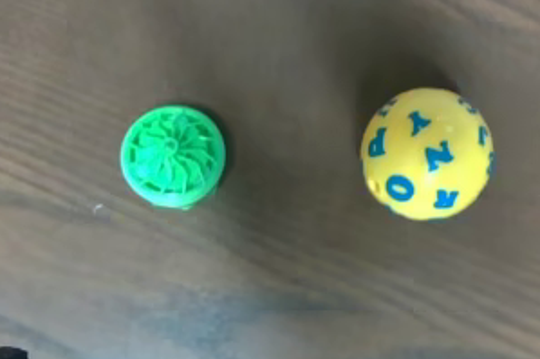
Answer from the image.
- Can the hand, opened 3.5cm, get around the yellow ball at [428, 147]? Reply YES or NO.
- NO
